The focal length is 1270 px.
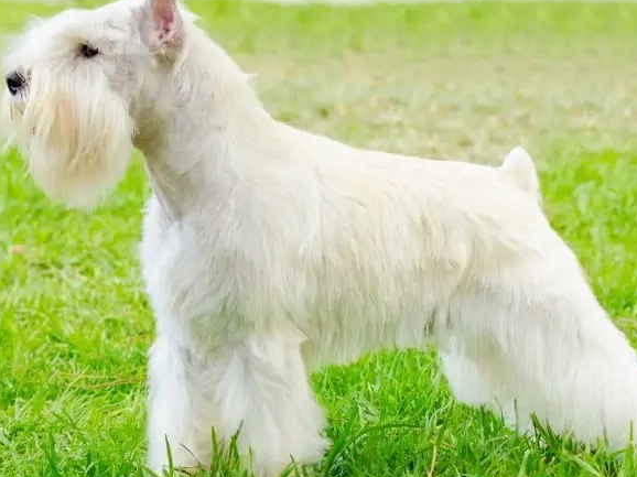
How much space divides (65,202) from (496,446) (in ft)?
5.01

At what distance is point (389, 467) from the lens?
3.88 m

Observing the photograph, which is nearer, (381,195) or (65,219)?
(381,195)

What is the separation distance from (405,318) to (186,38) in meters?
1.06

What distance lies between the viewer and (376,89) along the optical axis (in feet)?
37.2

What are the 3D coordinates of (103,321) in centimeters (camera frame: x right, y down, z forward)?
(-94, 36, 549)

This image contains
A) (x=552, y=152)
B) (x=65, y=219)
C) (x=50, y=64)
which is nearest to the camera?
(x=50, y=64)

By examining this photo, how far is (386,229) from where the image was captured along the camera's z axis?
12.3ft

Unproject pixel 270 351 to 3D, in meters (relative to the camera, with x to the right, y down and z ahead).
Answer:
(-0.14, 0.32, 3.62)

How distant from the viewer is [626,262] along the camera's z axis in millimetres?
6122

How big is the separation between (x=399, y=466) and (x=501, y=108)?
716 centimetres

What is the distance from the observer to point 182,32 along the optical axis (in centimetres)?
359

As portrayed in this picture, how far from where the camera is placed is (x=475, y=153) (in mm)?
9001

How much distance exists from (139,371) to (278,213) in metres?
1.60

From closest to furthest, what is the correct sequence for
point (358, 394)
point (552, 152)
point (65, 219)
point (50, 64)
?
point (50, 64) → point (358, 394) → point (65, 219) → point (552, 152)

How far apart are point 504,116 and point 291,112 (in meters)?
1.73

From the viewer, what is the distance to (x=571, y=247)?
21.1 ft

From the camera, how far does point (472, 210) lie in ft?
12.5

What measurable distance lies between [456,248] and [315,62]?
356 inches

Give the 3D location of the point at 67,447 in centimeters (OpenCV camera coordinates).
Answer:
(-83, 69, 419)

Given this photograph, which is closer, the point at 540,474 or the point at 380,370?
the point at 540,474

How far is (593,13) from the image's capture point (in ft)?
51.2

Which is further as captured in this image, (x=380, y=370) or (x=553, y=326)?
(x=380, y=370)
